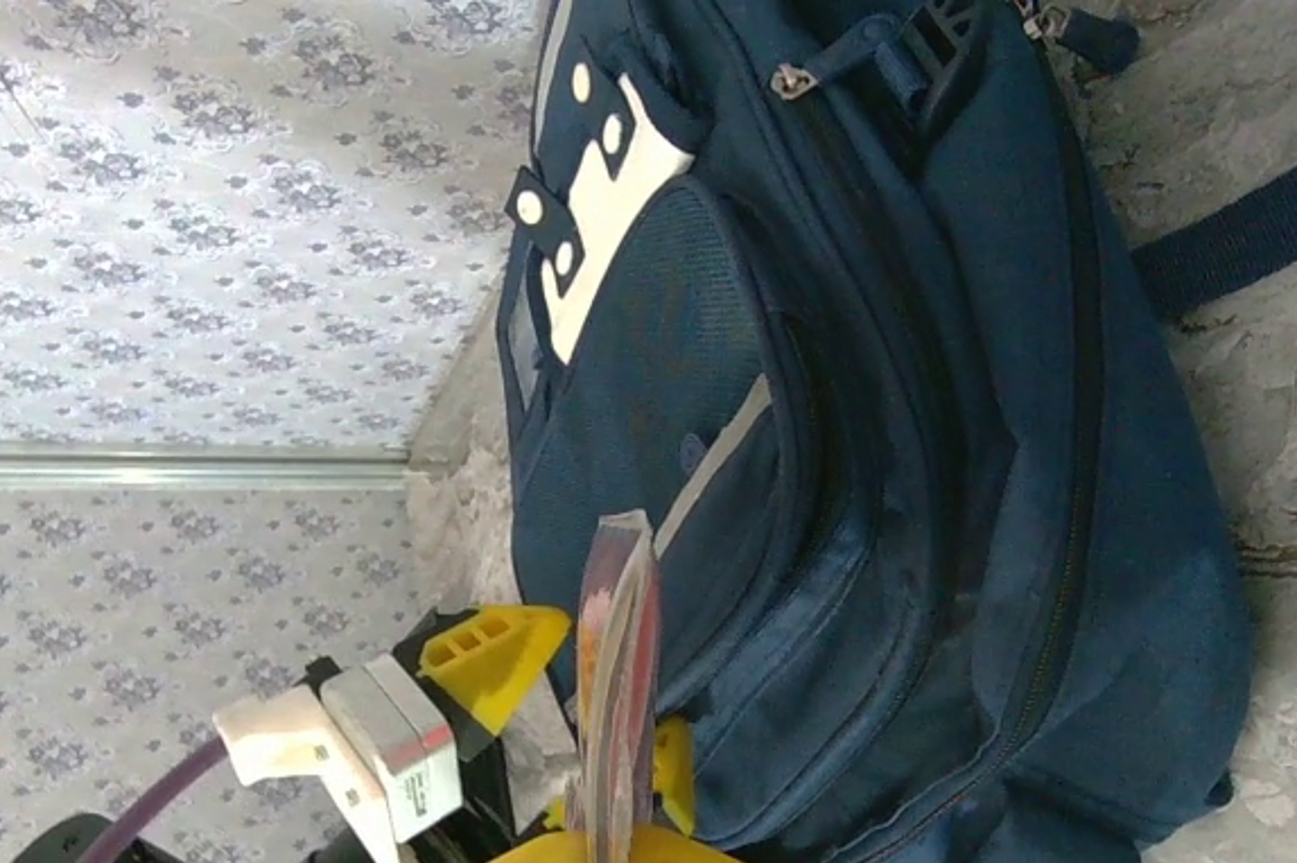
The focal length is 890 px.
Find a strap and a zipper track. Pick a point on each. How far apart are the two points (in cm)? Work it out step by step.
Strap: at (1221, 254), depth ≈ 24.7 cm
Zipper track: at (1047, 676), depth ≈ 22.0 cm
Offset across the image ≈ 13.2 cm
Depth offset = 24.7 - 22.0 = 2.7 cm
Straight-line distance = √(offset across the image² + depth offset²) = √(13.2² + 2.7²) = 13.5 cm
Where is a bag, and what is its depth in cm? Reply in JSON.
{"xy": [825, 321], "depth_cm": 23.9}
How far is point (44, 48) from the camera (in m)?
0.492
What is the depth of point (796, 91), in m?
0.265
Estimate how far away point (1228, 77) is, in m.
0.245
